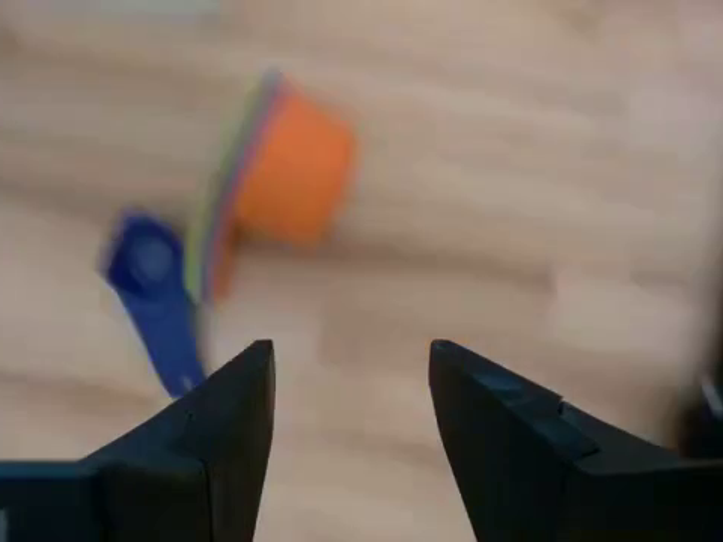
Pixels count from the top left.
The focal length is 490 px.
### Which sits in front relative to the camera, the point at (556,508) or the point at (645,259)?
point at (556,508)

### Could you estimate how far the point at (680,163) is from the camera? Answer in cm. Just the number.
35.2

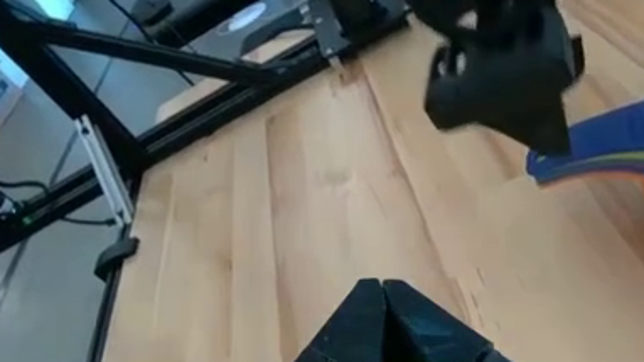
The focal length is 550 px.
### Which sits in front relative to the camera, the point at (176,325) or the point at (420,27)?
point at (176,325)

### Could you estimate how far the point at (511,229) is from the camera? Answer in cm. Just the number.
38.7

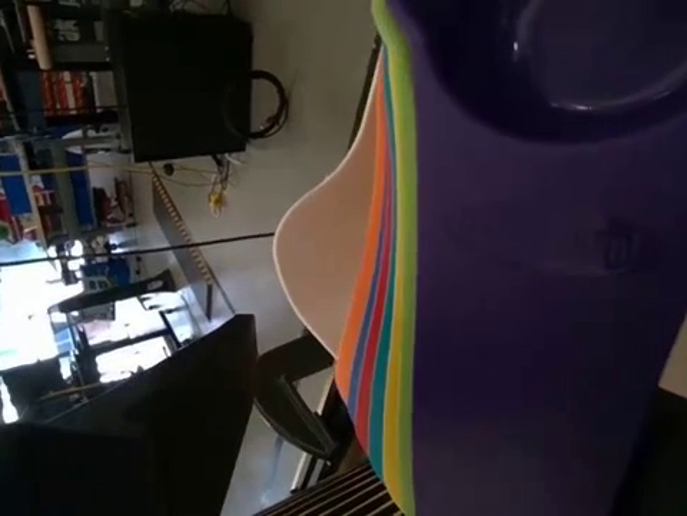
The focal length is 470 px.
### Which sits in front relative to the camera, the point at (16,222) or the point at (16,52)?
point at (16,52)

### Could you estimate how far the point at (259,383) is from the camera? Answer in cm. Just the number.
35.0

